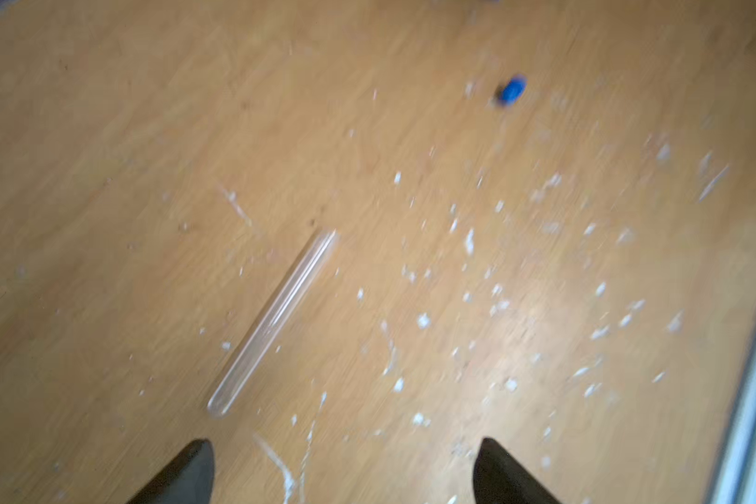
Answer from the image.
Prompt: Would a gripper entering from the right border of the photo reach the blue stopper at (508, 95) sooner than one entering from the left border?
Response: yes

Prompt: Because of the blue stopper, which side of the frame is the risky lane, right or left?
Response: right

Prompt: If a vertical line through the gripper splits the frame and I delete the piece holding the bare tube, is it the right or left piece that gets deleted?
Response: left

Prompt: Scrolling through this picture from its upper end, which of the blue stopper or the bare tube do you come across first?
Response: the blue stopper

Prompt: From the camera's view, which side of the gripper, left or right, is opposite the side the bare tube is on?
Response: right

